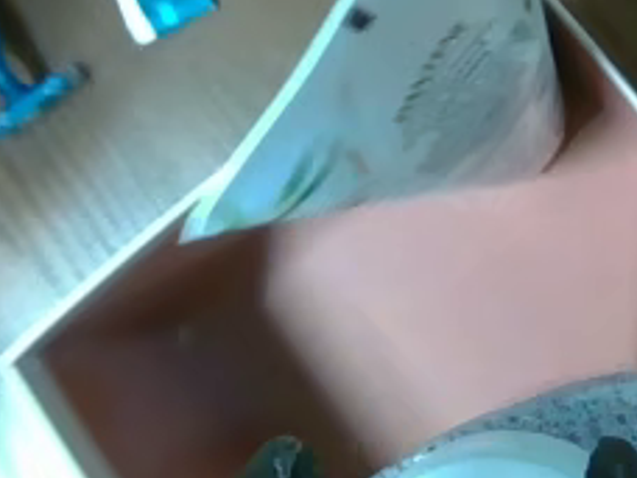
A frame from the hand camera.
- What's the range from the camera to the surface at (155, 82)?
A) 12.1 cm
B) 21.0 cm
C) 36.3 cm
D) 7.0 cm
- C) 36.3 cm
- Give the depth of the surface at (582, 104) relative to the camera.
A) 31.3 cm
B) 51.7 cm
- A) 31.3 cm
- Measure the straight-line distance from the surface at (582, 104) to the surface at (261, 60).
A) 12.3 cm
B) 8.5 cm
C) 5.8 cm
D) 17.9 cm
- A) 12.3 cm
- Need depth of the surface at (596, 317) from the camera.
A) 31.7 cm
B) 53.1 cm
- A) 31.7 cm
- From the camera, how far is the surface at (359, 37)?
A) 13.4 cm
B) 8.4 cm
C) 21.1 cm
D) 33.4 cm
- A) 13.4 cm
- how far away is the surface at (182, 280) from the camera in this shot
A) 33.9 cm
B) 55.2 cm
- A) 33.9 cm
- how far away is the surface at (409, 415) from the camera in this shot
A) 75.5 cm
B) 33.9 cm
C) 50.6 cm
- B) 33.9 cm
- Tell me the distance from the viewpoint to the surface at (261, 60).
A) 7.8 cm
B) 74.0 cm
C) 35.0 cm
D) 16.5 cm
- C) 35.0 cm
